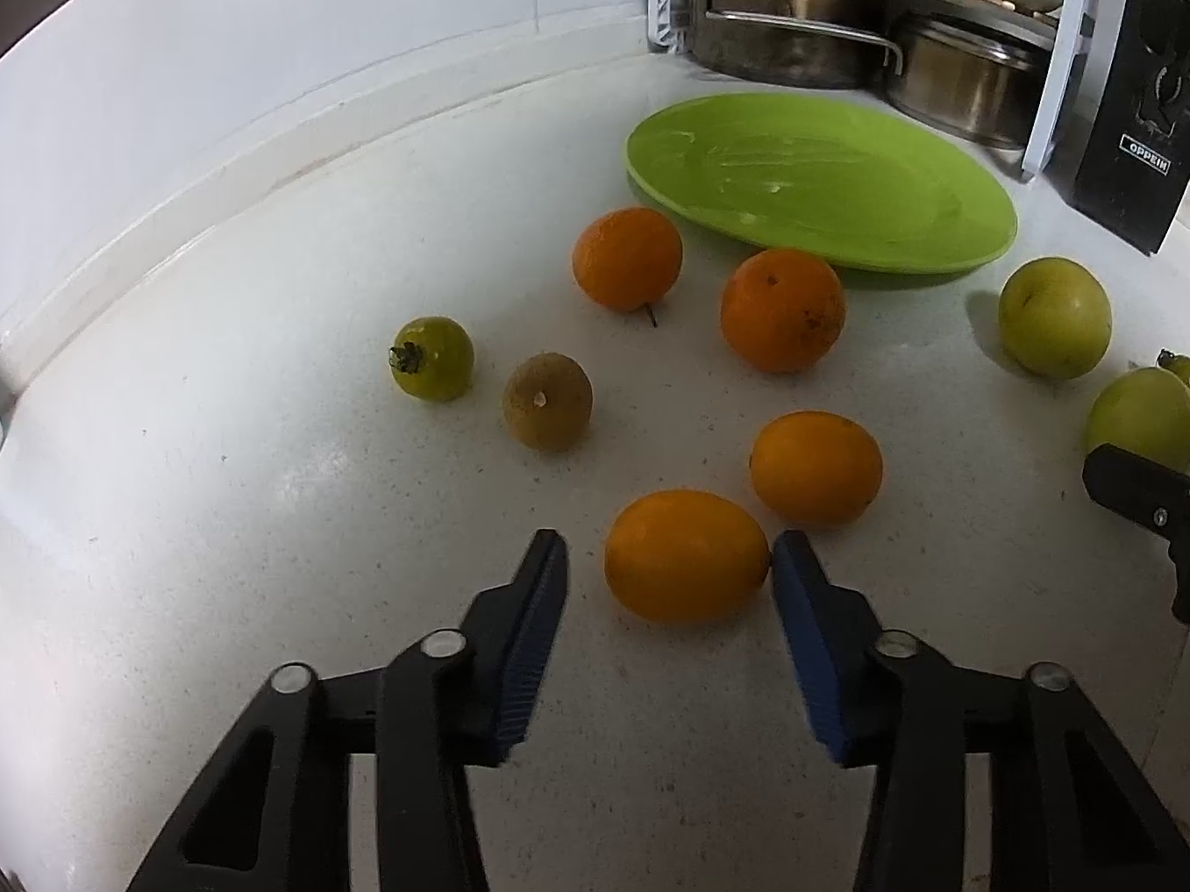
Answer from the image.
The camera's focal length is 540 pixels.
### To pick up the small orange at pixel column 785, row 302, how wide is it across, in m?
Somewhere near 0.040 metres.

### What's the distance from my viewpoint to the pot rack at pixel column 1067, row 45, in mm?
Maybe 215 millimetres.

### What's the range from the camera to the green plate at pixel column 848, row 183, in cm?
Approximately 27.3 centimetres.

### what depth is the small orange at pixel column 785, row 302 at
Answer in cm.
16.0 centimetres from the camera.

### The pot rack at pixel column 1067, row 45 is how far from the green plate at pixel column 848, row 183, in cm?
Roughly 19.7 centimetres.

